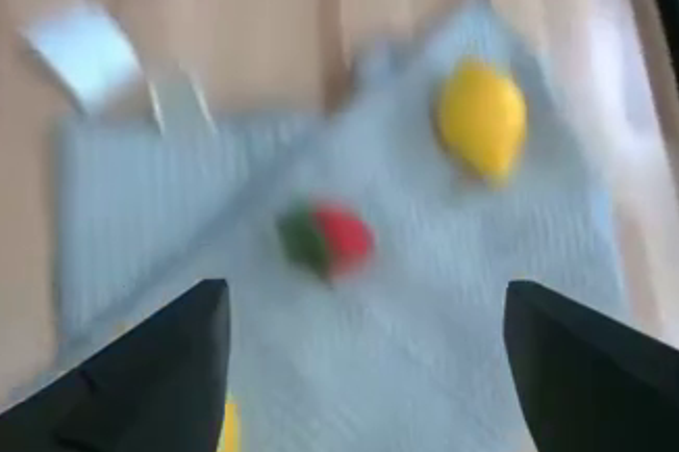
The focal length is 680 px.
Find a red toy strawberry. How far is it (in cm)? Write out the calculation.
Pixel: (321, 230)
Edge pixels: (288, 253), (364, 225)
Apparent size = √((364 − 288)² + (253 − 225)²) = 81 px
Physical size ≈ 3.8 cm
Distance from the camera = focal length × physical size / apparent size = 680 × 3.8 / 81 = 31.9 cm
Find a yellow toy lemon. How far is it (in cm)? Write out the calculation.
Pixel: (480, 105)
Edge pixels: (462, 161), (505, 73)
Apparent size = √((505 − 462)² + (161 − 73)²) = 98 px
Physical size ≈ 4.9 cm
Distance from the camera = focal length × physical size / apparent size = 680 × 4.9 / 98 = 34.0 cm
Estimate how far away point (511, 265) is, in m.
0.34
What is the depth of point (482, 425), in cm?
32.0
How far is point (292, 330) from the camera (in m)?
0.31
